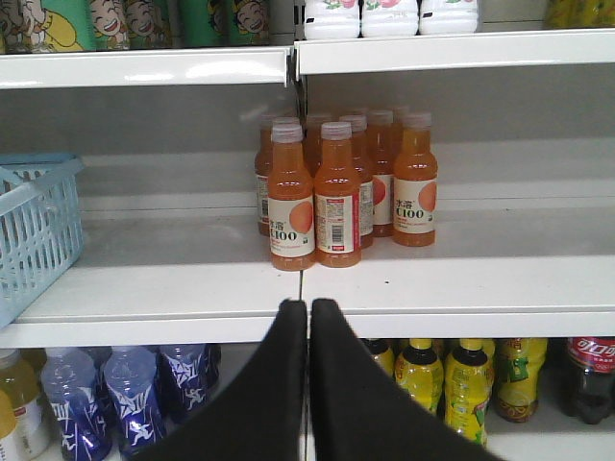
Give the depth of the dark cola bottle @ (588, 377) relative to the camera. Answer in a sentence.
That's 73.5 cm.
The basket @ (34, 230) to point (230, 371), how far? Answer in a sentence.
I'd say 46.9 cm.
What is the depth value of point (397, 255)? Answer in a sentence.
I'd estimate 69.4 cm.
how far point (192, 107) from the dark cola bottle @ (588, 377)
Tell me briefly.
Roughly 77.3 cm in a straight line.
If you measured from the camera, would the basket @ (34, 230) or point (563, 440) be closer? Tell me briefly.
Looks like the basket @ (34, 230).
